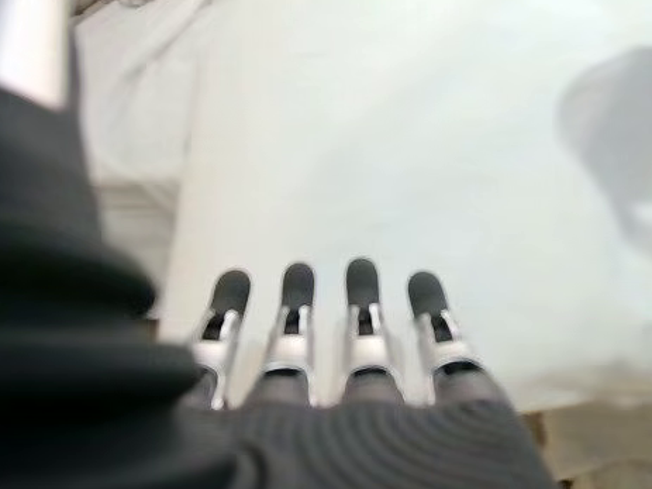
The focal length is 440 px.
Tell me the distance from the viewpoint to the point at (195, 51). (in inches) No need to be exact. about 24 inches
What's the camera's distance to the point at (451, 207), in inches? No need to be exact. about 11 inches
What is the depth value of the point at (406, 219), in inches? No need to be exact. about 11 inches
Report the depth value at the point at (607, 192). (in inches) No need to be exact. about 10 inches
